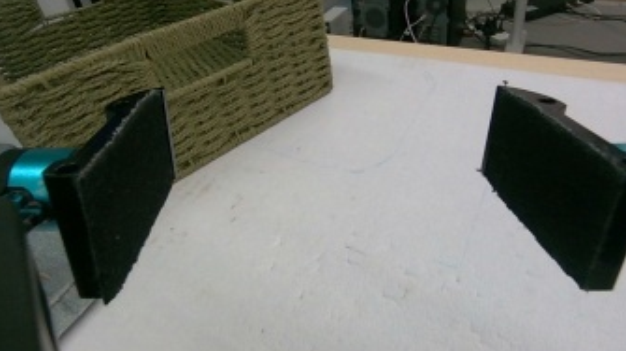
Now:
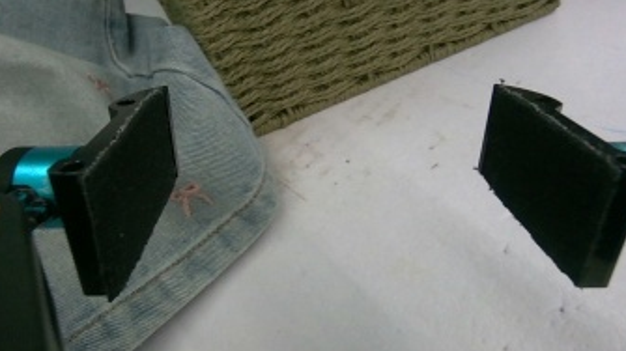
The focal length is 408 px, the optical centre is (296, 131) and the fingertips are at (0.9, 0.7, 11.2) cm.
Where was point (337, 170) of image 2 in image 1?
[163, 237]
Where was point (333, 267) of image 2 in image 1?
[153, 308]
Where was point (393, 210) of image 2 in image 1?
[200, 257]
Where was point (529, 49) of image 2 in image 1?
[311, 122]
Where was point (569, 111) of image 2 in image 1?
[326, 162]
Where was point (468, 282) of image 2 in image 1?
[244, 296]
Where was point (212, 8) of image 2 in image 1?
[42, 135]
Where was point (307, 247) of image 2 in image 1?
[135, 298]
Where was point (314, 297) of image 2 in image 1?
[137, 332]
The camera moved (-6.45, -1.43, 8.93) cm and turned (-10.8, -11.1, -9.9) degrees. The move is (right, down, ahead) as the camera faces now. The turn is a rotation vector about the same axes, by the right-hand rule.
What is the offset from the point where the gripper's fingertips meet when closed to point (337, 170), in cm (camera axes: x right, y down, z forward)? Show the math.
In image 1: (163, 237)
Lens distortion: small
Corrected for the turn = (163, 237) rotated by (10.8, 11.1, 9.9) degrees = (240, 139)
Disparity in x = 240 - 337 = -97 px
Pixels from centre = 240 - 296 = -56 px
Depth = (focal length × move right - pixels from centre × move ahead) / disparity = (408 × (-6.45) - (-56) × 8.93) / (-97) = (-2631.6 - (-500.08)) / (-97) = -2131.52 / (-97) = 22.0 cm
Right of the camera = (x - centre x) × depth / focal length = (337 - 296) × 22.0 / 408 = 2.2 cm
Down from the camera = (y - centre y) × depth / focal length = (170 - 131) × 22.0 / 408 = 2.1 cm
Offset = (right, down, depth) - fingertips = (2.2, 2.1, 22.0) - (0.9, 0.7, 11.2) = (1.3, 1.4, 10.8) cm
Between the fingers? no
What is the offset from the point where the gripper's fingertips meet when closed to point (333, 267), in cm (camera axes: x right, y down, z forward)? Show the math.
In image 1: (153, 308)
Lens distortion: small
Corrected for the turn = (153, 308) rotated by (10.8, 11.1, 9.9) degrees = (223, 199)
Disparity in x = 223 - 333 = -110 px
Pixels from centre = 223 - 296 = -73 px
Depth = (focal length × move right - pixels from centre × move ahead) / disparity = (408 × (-6.45) - (-73) × 8.93) / (-110) = (-2631.6 - (-651.89)) / (-110) = -1979.71 / (-110) = 18.0 cm
Right of the camera = (x - centre x) × depth / focal length = (333 - 296) × 18.0 / 408 = 1.6 cm
Down from the camera = (y - centre y) × depth / focal length = (267 - 131) × 18.0 / 408 = 6.0 cm
Offset = (right, down, depth) - fingertips = (1.6, 6.0, 18.0) - (0.9, 0.7, 11.2) = (0.7, 5.3, 6.8) cm
Between the fingers? no
